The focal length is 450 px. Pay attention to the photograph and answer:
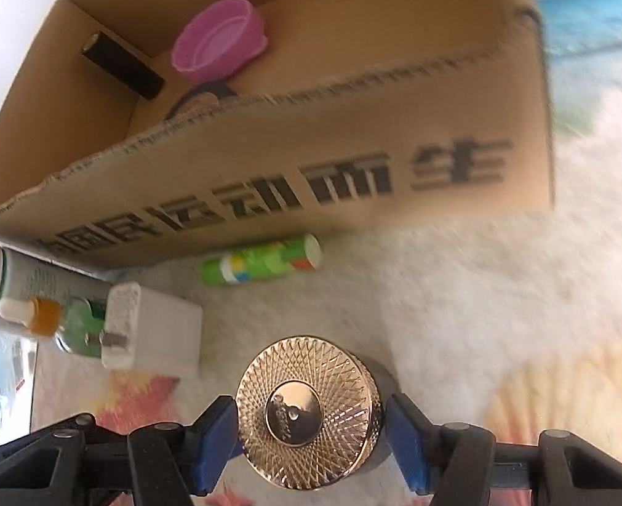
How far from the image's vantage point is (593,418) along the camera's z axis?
0.458 feet

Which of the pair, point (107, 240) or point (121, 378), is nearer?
point (107, 240)

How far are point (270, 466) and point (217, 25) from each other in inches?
11.85

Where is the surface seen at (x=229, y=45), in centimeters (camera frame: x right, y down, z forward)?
(-5.2, -13.6, 27.7)

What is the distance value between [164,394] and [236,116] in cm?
17.8

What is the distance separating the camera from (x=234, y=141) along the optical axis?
13.5cm

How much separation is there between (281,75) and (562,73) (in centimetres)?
16.4

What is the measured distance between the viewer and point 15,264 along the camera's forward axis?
222mm

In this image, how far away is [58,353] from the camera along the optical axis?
1.014 feet

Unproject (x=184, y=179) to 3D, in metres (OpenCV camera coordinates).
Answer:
(-0.046, -0.027, 0.162)

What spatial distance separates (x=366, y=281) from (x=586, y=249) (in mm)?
97

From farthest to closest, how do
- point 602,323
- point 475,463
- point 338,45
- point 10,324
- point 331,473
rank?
1. point 338,45
2. point 10,324
3. point 602,323
4. point 331,473
5. point 475,463

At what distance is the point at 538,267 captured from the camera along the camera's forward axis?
0.169 meters

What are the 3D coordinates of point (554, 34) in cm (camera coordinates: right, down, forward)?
(12.4, -11.7, 19.6)

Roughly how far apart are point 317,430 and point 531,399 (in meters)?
0.085

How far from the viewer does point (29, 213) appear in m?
0.194

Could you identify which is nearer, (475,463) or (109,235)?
(475,463)

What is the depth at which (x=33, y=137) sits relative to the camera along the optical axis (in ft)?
0.881

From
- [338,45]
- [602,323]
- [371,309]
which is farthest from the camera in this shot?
[338,45]

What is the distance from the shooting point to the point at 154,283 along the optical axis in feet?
0.895

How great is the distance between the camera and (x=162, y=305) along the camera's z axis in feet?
0.718

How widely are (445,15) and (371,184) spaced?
14.2 cm

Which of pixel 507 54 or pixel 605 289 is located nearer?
pixel 507 54
